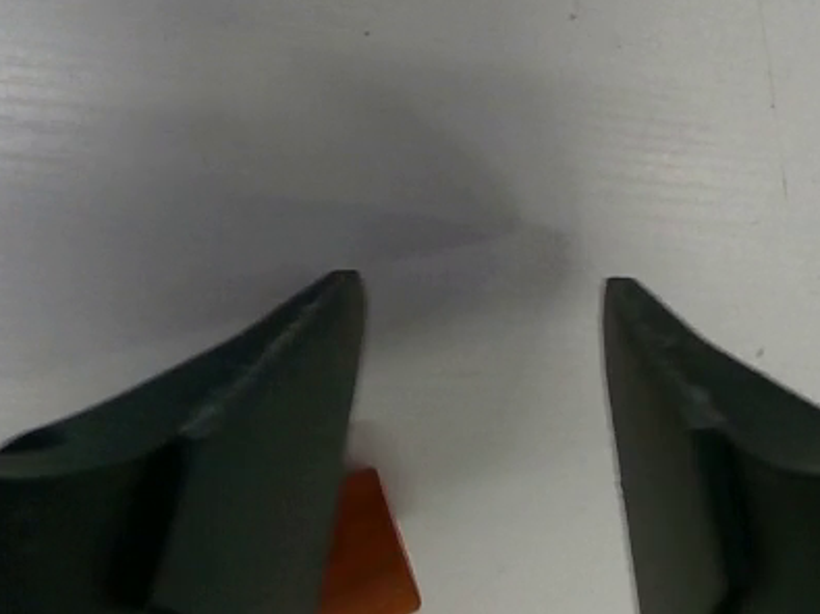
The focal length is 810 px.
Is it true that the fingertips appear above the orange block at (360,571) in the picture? Yes.
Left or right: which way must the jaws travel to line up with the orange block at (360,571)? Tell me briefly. Going by the photo, left.
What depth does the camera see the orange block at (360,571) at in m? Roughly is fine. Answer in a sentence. That's 0.14 metres.
